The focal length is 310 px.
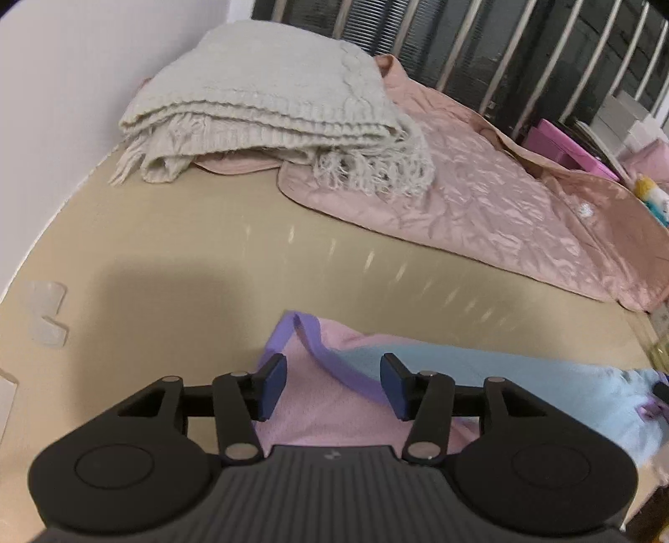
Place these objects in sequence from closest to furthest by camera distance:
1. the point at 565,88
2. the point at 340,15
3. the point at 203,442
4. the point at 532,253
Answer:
the point at 203,442 → the point at 532,253 → the point at 340,15 → the point at 565,88

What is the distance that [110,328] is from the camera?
15.8 centimetres

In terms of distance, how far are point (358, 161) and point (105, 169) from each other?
273 millimetres

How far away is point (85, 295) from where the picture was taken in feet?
0.542

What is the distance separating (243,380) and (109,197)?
24.8 cm

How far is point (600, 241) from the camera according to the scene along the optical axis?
0.459m

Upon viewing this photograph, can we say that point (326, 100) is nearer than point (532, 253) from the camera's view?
Yes

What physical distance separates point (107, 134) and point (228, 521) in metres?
0.383

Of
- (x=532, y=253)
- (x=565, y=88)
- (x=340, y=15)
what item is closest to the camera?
(x=532, y=253)

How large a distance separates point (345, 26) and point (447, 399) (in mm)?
722

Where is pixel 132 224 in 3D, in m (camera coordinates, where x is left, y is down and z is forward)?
(0.166, -0.049, 0.216)

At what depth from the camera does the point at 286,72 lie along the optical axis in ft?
0.898

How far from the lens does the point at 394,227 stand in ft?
0.925

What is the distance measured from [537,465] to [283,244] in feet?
0.728

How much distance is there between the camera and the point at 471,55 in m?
0.588

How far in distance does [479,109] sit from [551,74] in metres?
0.249

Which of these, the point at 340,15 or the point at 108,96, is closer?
the point at 108,96

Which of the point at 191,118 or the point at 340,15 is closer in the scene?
the point at 191,118

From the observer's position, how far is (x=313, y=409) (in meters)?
0.160

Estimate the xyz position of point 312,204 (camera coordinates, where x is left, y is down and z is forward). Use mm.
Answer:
(19, -72, 275)

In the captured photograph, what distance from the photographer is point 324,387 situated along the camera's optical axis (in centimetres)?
16.9

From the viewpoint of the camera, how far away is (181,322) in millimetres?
176

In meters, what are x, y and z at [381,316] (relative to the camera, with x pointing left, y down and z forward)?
(-0.034, 0.023, 0.218)
